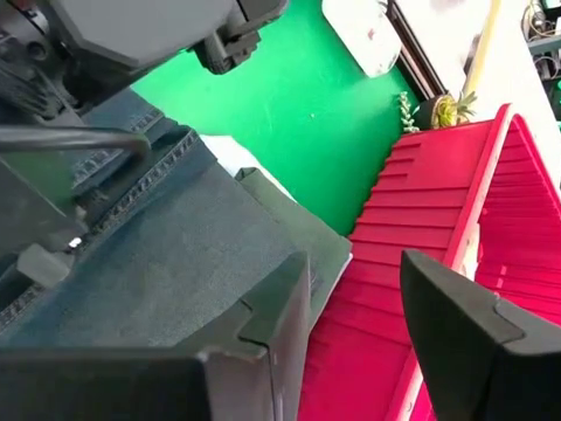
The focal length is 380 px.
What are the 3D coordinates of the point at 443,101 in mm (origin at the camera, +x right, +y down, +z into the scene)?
(293, -196, 654)

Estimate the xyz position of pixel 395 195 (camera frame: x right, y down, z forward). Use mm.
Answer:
(179, -23, 576)

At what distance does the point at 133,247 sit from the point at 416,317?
296 millimetres

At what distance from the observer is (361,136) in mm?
626

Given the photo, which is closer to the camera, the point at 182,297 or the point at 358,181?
the point at 182,297

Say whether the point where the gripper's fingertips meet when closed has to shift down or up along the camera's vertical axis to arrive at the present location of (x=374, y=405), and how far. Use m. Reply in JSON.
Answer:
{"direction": "down", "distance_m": 0.191}

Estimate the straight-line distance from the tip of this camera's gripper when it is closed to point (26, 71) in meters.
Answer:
0.163

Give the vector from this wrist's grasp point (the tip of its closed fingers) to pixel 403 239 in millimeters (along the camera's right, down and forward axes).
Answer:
(149, 21, 401)

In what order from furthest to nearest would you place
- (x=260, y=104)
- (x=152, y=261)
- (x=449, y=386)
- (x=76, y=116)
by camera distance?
(x=260, y=104) > (x=152, y=261) > (x=76, y=116) > (x=449, y=386)

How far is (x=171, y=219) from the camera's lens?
358mm

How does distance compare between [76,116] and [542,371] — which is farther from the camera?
[76,116]

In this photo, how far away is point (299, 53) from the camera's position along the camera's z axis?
0.536 metres

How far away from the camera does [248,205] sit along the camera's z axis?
1.314ft

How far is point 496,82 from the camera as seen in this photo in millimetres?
893

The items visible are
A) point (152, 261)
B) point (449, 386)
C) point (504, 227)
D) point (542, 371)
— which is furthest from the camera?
point (504, 227)

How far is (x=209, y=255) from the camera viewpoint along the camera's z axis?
0.364m

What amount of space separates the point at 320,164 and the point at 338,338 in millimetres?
250

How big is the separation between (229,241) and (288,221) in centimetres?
8.6

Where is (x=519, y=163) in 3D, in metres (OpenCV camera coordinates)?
(0.392, -0.078, 0.584)

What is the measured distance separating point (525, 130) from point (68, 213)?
0.596 meters

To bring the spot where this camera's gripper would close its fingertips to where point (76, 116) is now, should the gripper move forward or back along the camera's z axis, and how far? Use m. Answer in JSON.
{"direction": "forward", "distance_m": 0.082}

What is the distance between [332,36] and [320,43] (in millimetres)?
31

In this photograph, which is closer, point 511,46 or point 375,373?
point 375,373

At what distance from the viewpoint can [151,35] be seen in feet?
0.477

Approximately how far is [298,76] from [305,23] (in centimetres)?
7.8

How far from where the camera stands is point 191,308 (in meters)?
0.344

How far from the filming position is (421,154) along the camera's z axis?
1.931 feet
